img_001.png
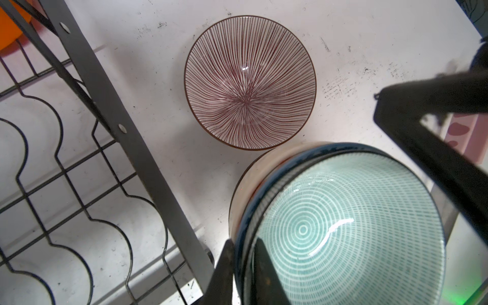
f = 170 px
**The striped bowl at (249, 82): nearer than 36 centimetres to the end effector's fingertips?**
Yes

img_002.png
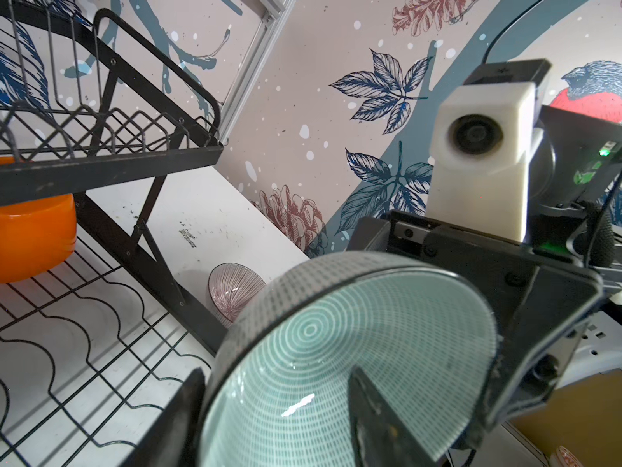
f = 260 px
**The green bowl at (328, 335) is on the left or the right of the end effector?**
The green bowl at (328, 335) is positioned to the gripper's right.

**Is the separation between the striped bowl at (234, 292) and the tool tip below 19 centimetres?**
No

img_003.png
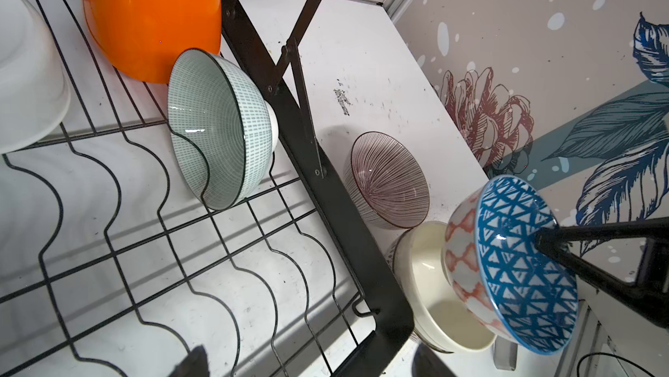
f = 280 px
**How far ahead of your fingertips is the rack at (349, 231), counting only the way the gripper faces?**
Ignoring sideways offset, the rack at (349, 231) is ahead of the fingertips along the gripper's axis by 15.9 centimetres.

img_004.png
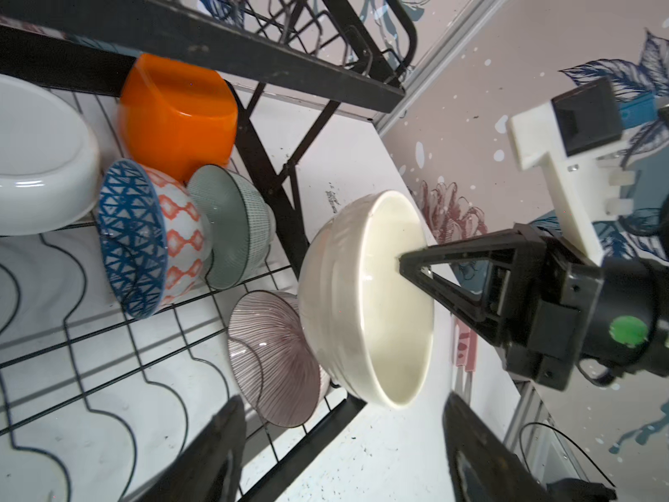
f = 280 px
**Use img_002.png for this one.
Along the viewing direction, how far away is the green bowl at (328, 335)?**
By my estimate, the green bowl at (328, 335) is 11.3 centimetres from the camera.

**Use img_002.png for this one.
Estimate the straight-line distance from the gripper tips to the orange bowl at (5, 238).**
From the end effector fingertips to the orange bowl at (5, 238) it is 30.2 centimetres.

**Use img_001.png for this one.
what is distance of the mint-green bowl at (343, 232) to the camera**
In camera coordinates, the mint-green bowl at (343, 232) has a depth of 12.4 centimetres.

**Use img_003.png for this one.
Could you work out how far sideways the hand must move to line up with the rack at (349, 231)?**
Measured sideways from the fingers, the position of the rack at (349, 231) is 4.1 centimetres to the right.

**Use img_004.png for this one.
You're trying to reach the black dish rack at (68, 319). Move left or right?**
To center on the black dish rack at (68, 319), the arm must translate left.

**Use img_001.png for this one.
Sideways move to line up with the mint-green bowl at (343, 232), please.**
The side offset from the fingertips to the mint-green bowl at (343, 232) works out to 7.4 centimetres to the right.

